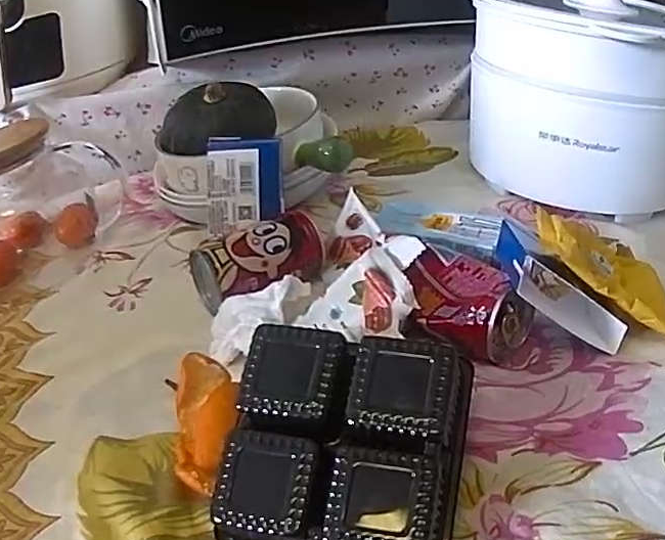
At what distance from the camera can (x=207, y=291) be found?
0.445 meters

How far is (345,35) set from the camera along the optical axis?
647 mm

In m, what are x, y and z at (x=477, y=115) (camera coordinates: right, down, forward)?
(0.125, -0.143, 0.550)

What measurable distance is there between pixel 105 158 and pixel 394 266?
397 mm

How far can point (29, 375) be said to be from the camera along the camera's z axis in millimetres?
403

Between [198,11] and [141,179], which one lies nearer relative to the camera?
[198,11]

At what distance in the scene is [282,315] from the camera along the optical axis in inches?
15.09

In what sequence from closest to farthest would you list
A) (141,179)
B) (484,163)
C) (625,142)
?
(625,142) → (484,163) → (141,179)

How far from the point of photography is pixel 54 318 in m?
0.460

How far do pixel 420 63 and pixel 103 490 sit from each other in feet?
1.806

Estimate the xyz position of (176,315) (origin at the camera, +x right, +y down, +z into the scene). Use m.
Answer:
(-0.113, 0.029, 0.445)

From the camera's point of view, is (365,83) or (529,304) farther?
(365,83)

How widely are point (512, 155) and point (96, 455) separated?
0.392 m

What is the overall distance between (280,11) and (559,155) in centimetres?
30.3

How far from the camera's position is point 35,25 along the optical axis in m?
0.591

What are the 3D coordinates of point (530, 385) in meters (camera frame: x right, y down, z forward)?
(0.115, 0.066, 0.348)

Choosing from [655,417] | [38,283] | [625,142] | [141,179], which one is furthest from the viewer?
[141,179]

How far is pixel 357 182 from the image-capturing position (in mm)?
588

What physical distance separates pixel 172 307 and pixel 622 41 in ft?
1.249

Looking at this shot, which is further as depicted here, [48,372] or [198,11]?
[198,11]

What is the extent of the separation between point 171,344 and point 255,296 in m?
0.076

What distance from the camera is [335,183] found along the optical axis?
58.9 centimetres

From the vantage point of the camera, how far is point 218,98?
0.523 metres
